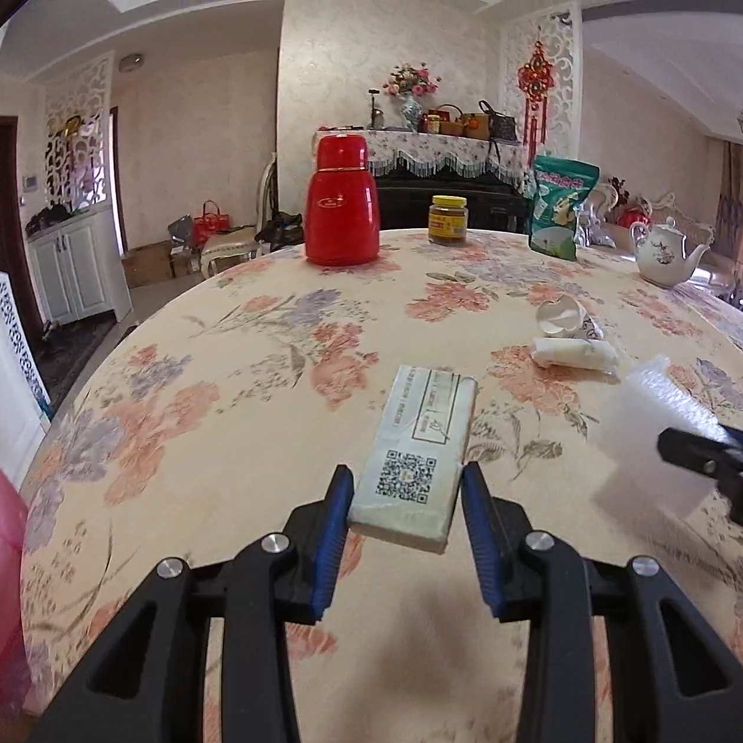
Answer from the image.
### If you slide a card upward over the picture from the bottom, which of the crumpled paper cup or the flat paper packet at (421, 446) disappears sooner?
The flat paper packet

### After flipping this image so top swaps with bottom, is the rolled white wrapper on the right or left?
Right

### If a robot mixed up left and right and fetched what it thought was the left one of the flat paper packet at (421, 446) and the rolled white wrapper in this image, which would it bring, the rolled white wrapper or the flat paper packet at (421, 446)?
The rolled white wrapper

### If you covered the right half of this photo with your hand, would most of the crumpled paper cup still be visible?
No

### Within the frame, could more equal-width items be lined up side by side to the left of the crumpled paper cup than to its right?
Yes

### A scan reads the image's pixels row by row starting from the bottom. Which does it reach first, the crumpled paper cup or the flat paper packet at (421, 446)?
The flat paper packet

